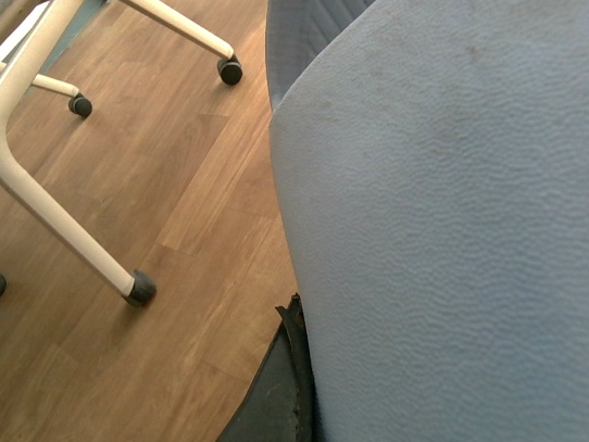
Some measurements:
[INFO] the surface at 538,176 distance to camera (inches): 2.7
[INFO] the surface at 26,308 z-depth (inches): 35.4
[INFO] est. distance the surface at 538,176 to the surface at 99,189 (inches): 42.0
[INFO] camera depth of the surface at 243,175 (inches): 32.1
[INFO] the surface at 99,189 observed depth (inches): 39.7
